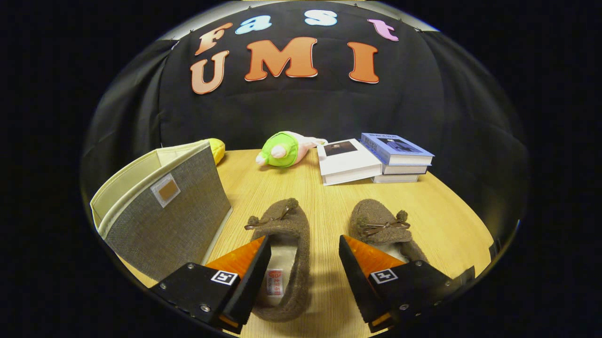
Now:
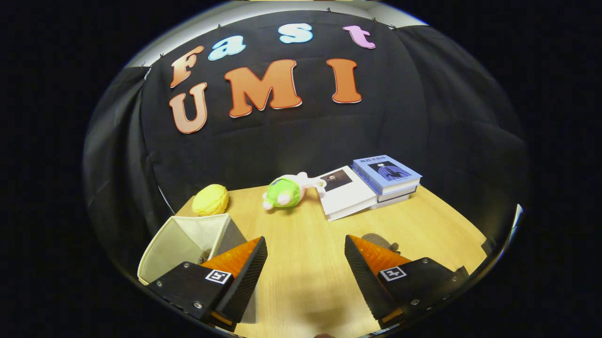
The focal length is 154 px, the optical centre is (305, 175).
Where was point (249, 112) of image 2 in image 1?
[263, 77]
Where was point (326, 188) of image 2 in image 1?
[327, 152]
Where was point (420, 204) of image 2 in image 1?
[429, 190]
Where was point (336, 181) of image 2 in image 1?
[340, 149]
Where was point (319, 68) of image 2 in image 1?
[339, 48]
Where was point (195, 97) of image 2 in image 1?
[215, 62]
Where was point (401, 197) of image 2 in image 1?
[409, 177]
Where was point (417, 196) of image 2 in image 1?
[426, 181]
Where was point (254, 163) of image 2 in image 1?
[259, 128]
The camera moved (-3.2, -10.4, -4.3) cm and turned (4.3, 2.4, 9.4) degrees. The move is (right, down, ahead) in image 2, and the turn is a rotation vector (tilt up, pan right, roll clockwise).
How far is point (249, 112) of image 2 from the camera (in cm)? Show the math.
Match in image 1: (263, 77)
Lens distortion: too large to triangulate
Depth ~ 64.4 cm
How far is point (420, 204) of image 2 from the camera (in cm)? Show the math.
Match in image 1: (429, 190)
Lens distortion: too large to triangulate
Depth ~ 40.5 cm
